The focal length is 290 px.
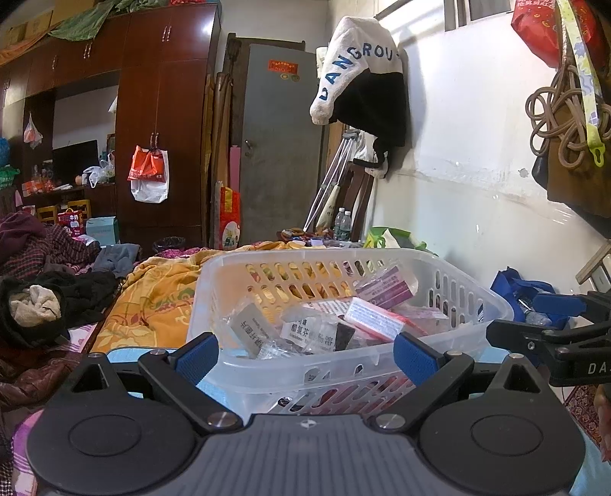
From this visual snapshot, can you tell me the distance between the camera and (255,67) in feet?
6.776

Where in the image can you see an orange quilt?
(160,301)

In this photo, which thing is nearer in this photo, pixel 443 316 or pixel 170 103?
pixel 443 316

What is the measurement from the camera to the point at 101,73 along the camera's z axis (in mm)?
1461

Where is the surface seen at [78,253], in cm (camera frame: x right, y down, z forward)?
(-112.8, -8.8, 108.6)

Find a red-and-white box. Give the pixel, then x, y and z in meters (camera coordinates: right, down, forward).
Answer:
[372,319], at (0.065, 0.047, 0.268)

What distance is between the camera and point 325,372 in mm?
161

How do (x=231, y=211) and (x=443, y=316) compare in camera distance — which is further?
(x=231, y=211)

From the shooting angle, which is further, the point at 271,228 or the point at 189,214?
the point at 271,228

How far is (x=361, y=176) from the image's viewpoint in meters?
1.614

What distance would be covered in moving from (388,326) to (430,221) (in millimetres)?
983

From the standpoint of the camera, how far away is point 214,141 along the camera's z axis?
2.256m

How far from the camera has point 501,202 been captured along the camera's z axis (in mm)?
716

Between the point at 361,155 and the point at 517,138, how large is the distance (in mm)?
865

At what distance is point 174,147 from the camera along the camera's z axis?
76.65 inches

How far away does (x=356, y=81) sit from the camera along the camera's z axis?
3.340 ft

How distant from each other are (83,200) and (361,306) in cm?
260.5

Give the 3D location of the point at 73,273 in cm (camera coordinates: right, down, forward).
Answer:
(-90.5, 1.0, 83.7)

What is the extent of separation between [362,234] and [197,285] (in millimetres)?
1514

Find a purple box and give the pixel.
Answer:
[388,288]
